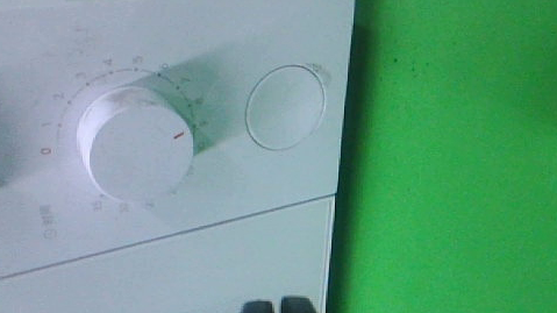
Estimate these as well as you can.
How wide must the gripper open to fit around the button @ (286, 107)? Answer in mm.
Close to 34 mm.
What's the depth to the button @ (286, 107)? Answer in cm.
22.6 cm or so.
